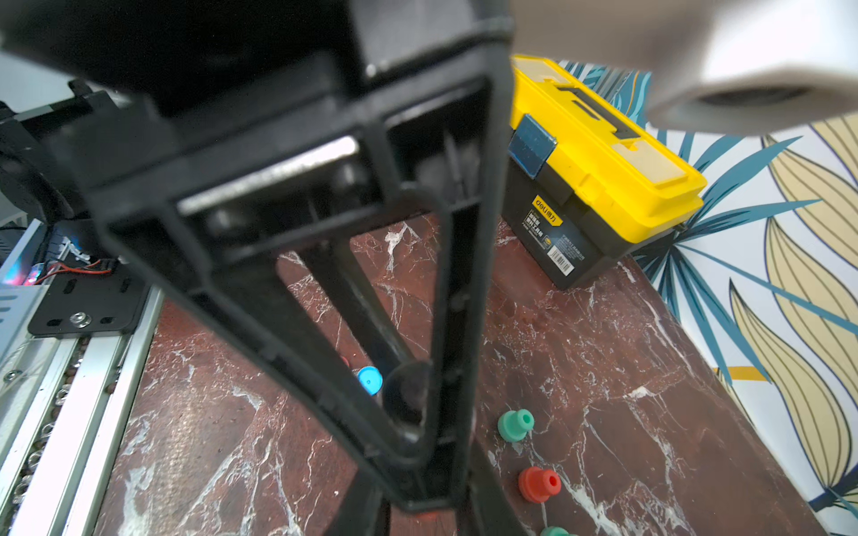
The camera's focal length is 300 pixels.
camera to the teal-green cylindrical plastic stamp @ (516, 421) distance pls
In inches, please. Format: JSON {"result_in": 11.6}
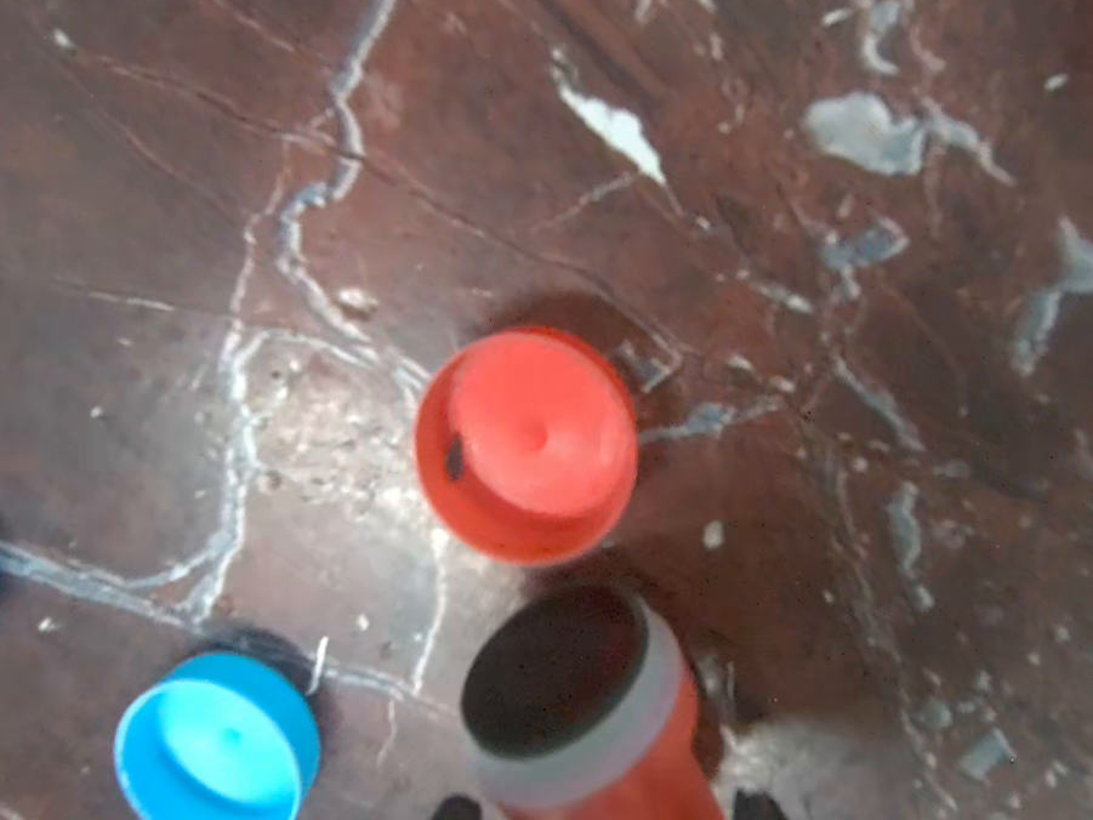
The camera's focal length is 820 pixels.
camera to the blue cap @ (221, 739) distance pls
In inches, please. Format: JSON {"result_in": 4.6}
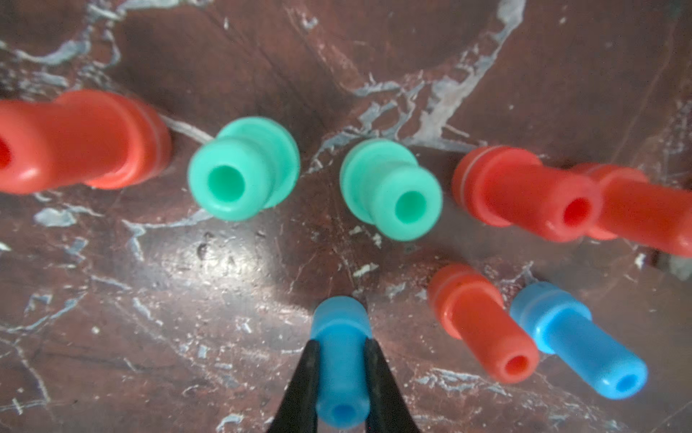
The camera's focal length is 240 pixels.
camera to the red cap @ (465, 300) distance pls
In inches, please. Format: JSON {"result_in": 3.7}
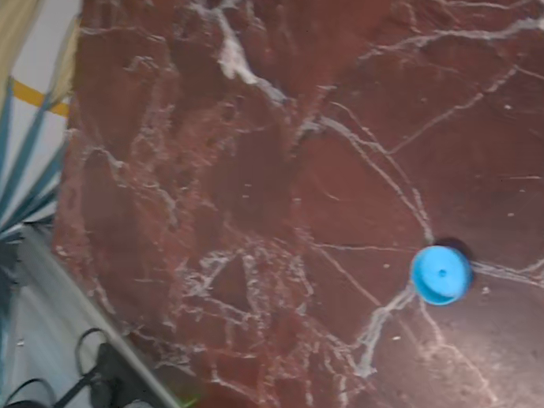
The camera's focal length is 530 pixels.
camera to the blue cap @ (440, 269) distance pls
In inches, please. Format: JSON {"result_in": 10.2}
